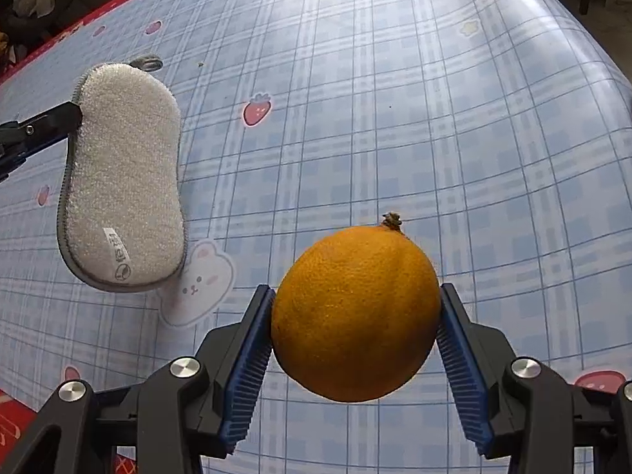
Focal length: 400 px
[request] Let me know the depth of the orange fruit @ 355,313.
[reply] It's 9 centimetres away.
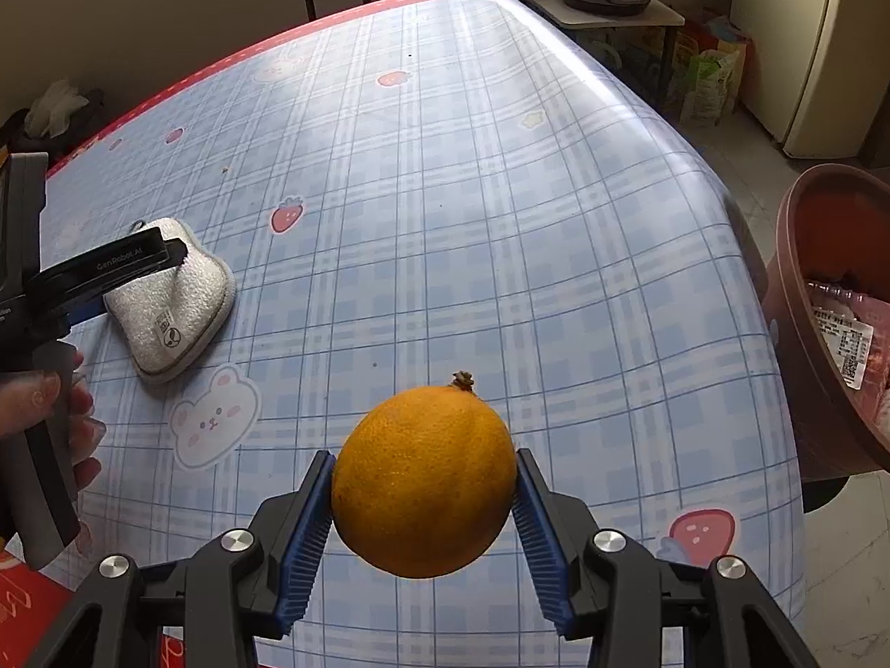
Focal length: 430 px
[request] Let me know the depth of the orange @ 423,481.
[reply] It's 9 centimetres away.
